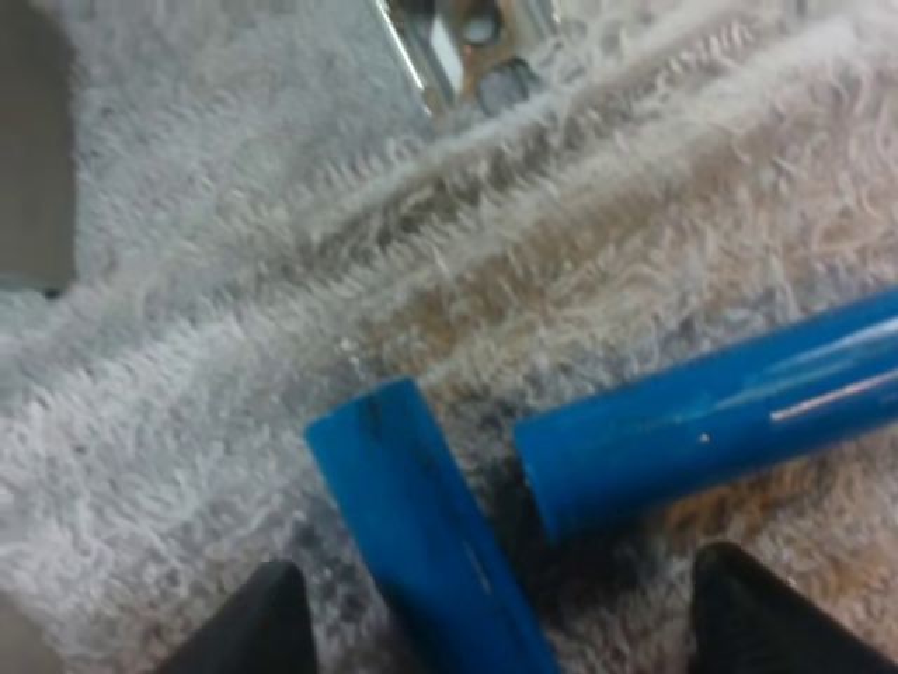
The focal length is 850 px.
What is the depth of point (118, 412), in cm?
13.3
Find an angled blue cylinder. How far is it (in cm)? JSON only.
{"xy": [421, 532], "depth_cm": 11.8}
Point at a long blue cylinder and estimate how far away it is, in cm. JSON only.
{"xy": [703, 427], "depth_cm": 11.8}
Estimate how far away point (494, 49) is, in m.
0.13
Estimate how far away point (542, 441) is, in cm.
11.9
